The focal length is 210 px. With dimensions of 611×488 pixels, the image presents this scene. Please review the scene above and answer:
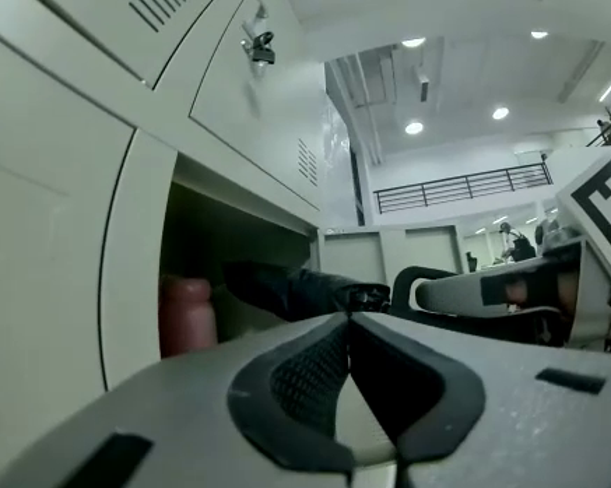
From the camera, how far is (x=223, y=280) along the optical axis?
0.49 meters

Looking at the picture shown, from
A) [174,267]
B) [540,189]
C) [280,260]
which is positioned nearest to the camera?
[280,260]

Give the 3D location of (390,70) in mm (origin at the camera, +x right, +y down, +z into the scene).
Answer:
(1675, -3607, 3255)

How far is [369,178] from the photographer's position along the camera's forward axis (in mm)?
5809

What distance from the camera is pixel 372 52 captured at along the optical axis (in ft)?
9.48

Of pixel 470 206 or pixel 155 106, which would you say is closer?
pixel 155 106

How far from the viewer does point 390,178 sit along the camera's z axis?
225.08 inches

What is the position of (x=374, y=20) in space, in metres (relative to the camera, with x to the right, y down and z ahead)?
(0.332, -1.246, 0.745)

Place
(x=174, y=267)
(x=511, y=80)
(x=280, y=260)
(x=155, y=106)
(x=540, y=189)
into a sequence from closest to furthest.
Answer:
(x=155, y=106) → (x=280, y=260) → (x=174, y=267) → (x=511, y=80) → (x=540, y=189)

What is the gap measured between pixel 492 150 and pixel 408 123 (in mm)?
3079

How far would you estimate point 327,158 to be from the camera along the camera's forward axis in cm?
60.1

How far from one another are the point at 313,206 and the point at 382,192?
6.12 m

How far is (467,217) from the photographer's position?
16.727 ft

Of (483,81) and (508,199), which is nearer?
(483,81)

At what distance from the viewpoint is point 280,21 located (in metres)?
0.25

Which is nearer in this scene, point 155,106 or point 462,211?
point 155,106

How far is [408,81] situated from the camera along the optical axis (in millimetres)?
3520

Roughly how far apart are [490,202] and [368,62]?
5.30 metres

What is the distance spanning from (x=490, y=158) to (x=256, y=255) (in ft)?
25.09

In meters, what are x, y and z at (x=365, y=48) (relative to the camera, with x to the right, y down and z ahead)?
(0.328, -1.203, 0.931)

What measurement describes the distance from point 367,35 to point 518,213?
7.54 meters

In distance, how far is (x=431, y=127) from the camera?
4952 mm

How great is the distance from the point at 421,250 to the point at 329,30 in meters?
1.34
